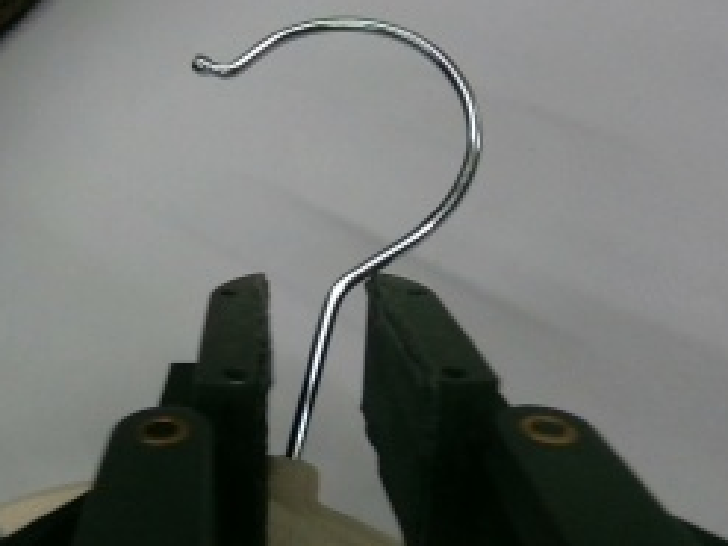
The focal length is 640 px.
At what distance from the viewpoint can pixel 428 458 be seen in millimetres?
77

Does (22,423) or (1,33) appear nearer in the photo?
(22,423)

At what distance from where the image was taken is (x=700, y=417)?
13.9 centimetres

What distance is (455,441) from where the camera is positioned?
0.252 feet

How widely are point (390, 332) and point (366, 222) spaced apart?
8.1cm

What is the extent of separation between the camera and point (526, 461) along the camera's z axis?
66 mm

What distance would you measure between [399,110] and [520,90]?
32mm

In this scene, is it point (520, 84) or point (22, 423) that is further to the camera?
point (520, 84)

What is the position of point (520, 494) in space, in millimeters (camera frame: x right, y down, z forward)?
(15, 22, 65)

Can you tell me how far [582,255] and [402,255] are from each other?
0.041 metres

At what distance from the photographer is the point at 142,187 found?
0.183 metres

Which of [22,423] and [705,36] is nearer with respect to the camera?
[22,423]

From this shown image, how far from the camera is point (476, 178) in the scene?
17.1cm

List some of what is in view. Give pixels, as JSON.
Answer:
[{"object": "wire hook", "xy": [458, 72]}]

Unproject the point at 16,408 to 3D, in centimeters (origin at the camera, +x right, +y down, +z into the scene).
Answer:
(-9.0, 3.5, 15.5)

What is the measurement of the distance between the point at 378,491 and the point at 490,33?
0.432ft

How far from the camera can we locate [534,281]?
15.6cm

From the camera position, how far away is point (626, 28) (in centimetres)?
18.7
